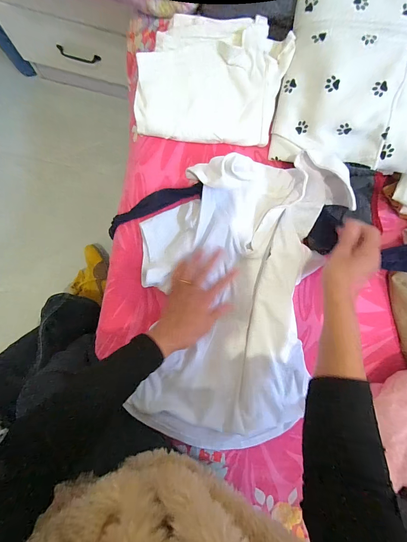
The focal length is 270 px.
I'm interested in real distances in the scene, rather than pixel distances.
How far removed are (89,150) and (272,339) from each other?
3.051 ft

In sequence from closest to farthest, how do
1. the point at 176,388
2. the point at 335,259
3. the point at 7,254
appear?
the point at 335,259, the point at 176,388, the point at 7,254

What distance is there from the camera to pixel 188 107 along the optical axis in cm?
46.9

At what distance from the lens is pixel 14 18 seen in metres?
0.684

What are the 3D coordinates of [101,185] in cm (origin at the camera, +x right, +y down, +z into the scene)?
(-39.2, -32.7, 102.7)

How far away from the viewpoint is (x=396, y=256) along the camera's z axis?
0.526 meters

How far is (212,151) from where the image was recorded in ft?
1.616

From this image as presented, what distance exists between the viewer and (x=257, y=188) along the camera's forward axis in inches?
19.17

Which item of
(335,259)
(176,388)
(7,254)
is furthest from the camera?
(7,254)

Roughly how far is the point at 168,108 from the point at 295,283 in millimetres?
375

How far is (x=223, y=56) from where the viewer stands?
1.486ft

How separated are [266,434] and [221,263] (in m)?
0.307

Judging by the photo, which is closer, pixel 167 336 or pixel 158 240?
pixel 167 336

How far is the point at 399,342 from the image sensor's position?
1.692 feet

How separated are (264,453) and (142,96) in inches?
25.84

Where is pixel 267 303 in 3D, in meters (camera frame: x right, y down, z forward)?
(0.109, 0.056, 0.460)

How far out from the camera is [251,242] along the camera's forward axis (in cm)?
48.1

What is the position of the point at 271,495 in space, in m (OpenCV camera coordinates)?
(0.119, 0.391, 0.465)

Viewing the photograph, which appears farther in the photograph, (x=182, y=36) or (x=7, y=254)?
(x=7, y=254)

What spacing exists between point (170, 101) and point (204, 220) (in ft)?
0.704

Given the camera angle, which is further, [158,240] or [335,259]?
[158,240]

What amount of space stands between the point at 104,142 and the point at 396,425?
3.750 ft

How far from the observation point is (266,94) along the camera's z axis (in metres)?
0.468
